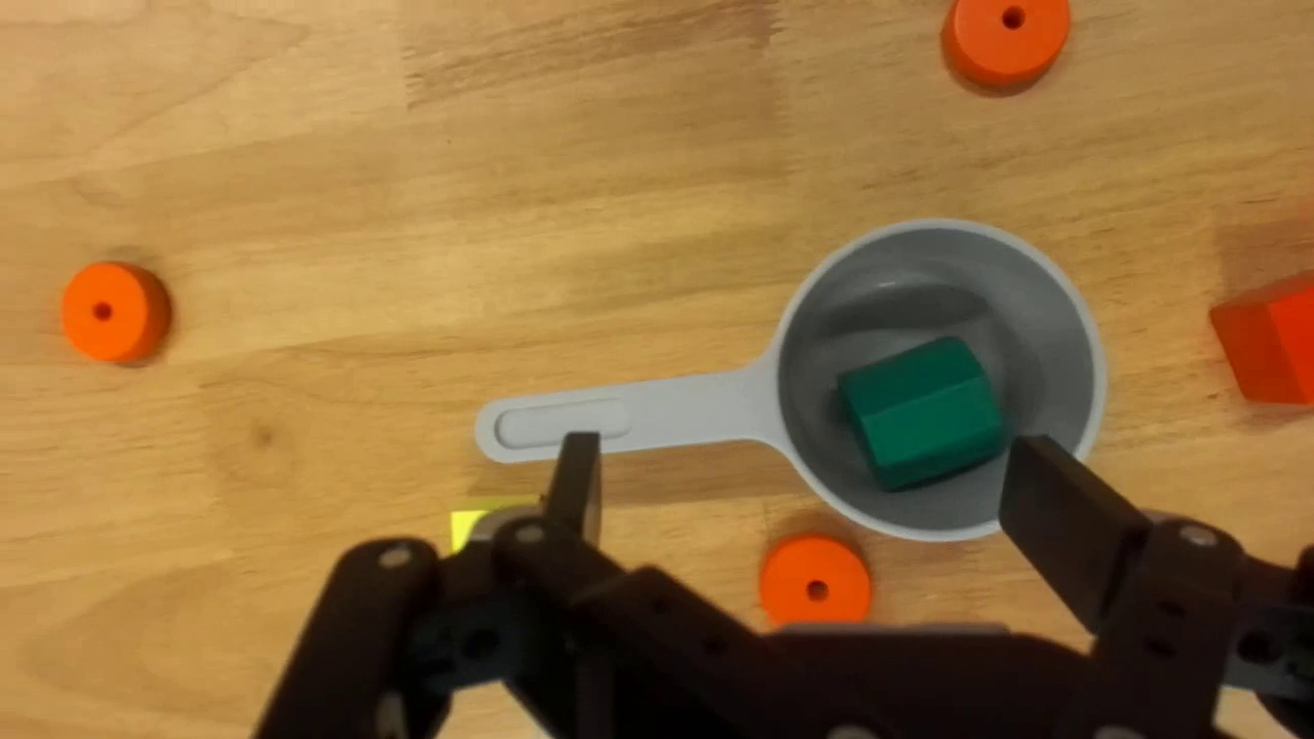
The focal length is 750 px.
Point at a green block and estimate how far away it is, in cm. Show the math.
Location: (923, 411)
Edges: (859, 440), (994, 389)
Size in the image = √((994 - 859)² + (440 - 389)²) = 144 px
True size ≈ 4.1 cm
Depth = focal length × true size / size in the image = 750 × 4.1 / 144 = 21.4 cm
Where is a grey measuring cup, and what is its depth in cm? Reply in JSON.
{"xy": [667, 414], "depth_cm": 20.8}
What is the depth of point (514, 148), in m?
0.27
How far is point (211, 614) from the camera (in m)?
0.29
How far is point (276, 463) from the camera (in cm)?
28.4
